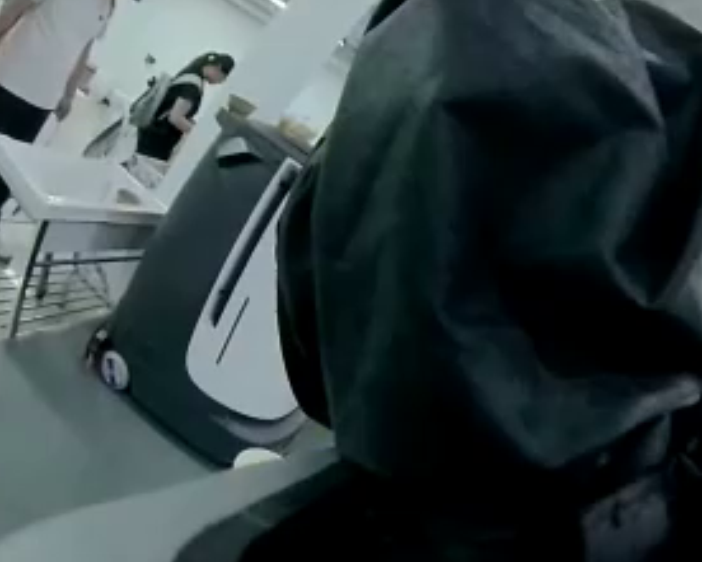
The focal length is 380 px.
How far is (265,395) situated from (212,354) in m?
0.20

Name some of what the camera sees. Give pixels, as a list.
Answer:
- black folded umbrella [540, 347]

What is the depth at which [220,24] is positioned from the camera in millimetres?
5021

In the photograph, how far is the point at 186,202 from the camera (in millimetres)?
1235

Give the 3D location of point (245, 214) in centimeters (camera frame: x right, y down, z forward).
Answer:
(-31.1, -18.7, 118.1)

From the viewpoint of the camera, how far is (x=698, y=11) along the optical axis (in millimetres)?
2981

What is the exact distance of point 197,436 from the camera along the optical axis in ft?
4.09

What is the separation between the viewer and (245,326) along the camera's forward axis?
47.47 inches

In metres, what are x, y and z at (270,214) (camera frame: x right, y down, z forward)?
(-0.234, -0.187, 1.165)

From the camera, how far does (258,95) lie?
5.254 feet

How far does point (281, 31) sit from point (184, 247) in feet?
3.31

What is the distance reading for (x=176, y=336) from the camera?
125.2 cm

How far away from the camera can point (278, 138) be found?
1180mm
